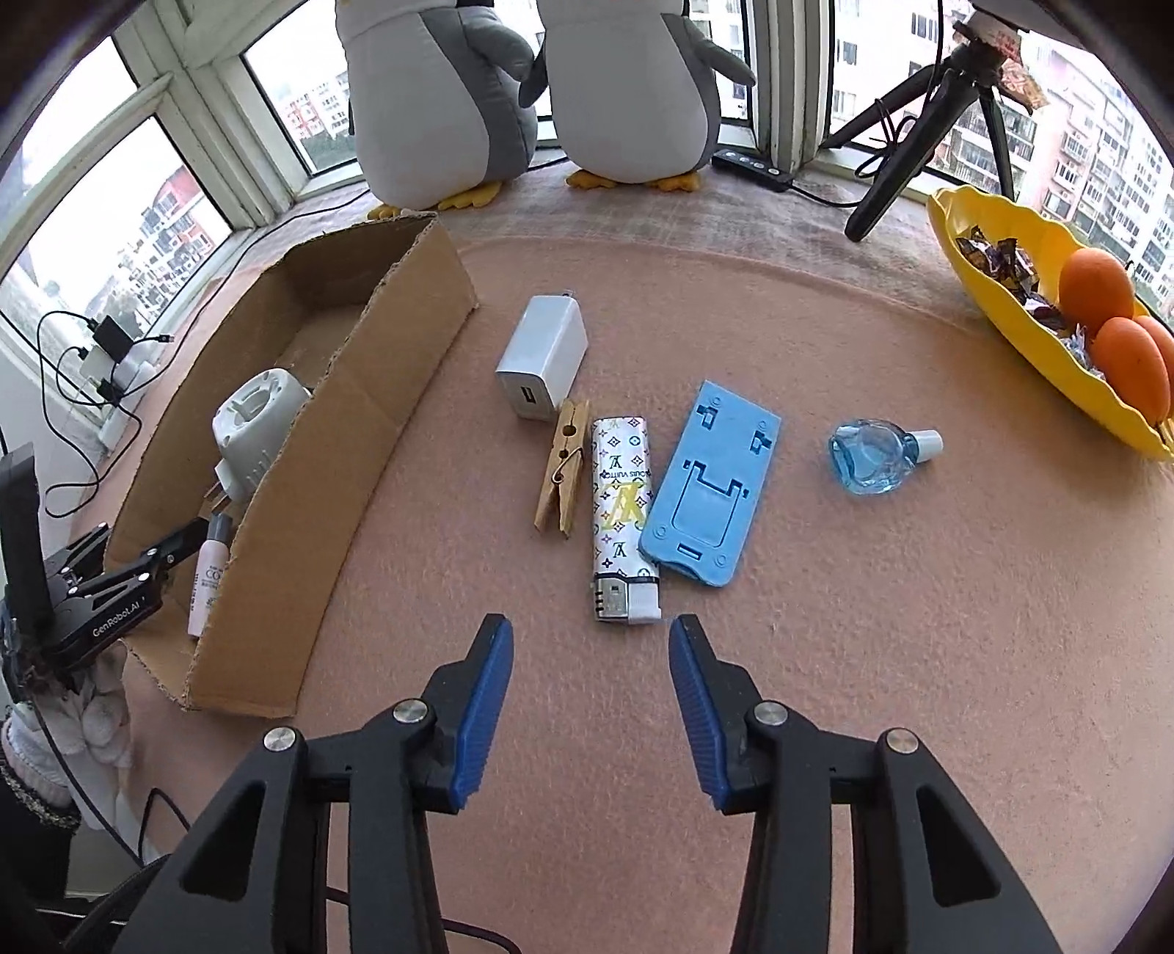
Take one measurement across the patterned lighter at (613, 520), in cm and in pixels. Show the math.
Real span ~ 1.9 cm
Endpoints: (594, 522), (645, 519)
Apparent span = sqrt((645 - 594)**2 + (522 - 519)**2) = 51 px
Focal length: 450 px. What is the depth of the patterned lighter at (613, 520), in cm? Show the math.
Depth = focal length * real span / apparent span = 450 * 1.9 / 51 = 16.8 cm
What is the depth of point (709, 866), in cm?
11.6
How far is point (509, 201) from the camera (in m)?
0.31
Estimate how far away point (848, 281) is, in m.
0.21
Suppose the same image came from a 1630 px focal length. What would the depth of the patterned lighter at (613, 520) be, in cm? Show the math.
Depth = focal length * real span / apparent span = 1630 * 1.9 / 51 = 60.7 cm
